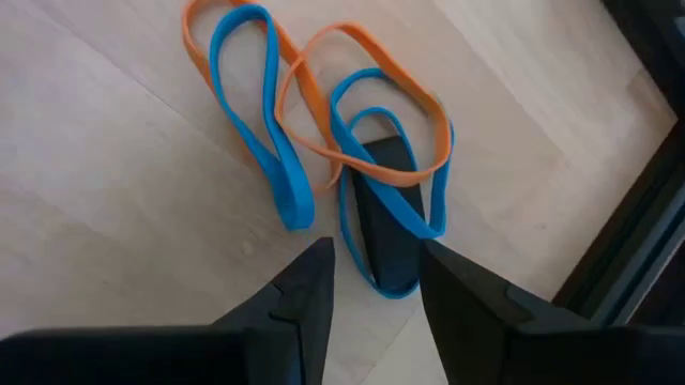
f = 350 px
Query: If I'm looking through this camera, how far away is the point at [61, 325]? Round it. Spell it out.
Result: Eleven centimetres
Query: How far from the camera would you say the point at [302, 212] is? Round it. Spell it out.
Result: Eleven centimetres
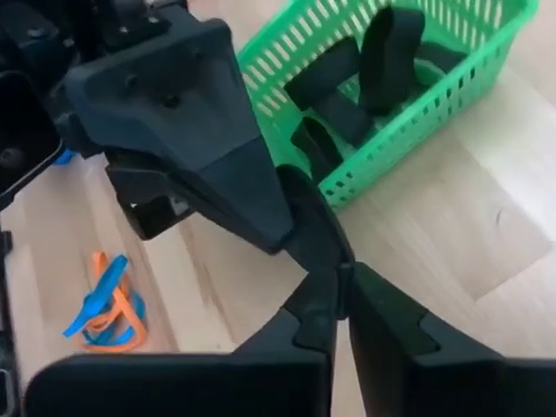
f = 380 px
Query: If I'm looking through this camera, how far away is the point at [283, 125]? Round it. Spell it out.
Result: Twenty-seven centimetres
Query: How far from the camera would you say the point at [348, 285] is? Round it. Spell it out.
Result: Ten centimetres
